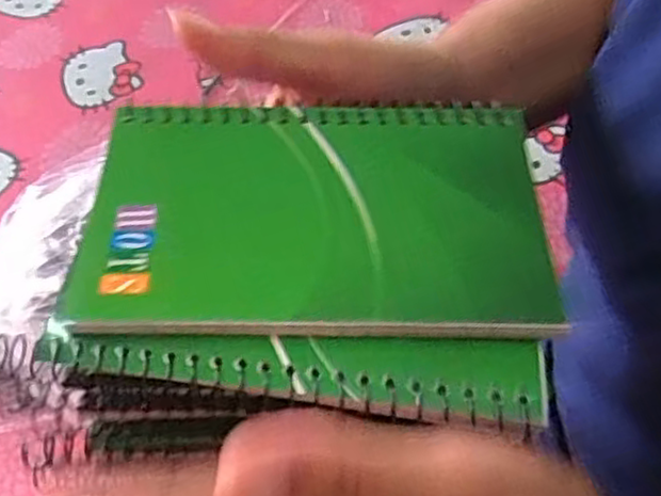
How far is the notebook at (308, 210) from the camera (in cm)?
21.7
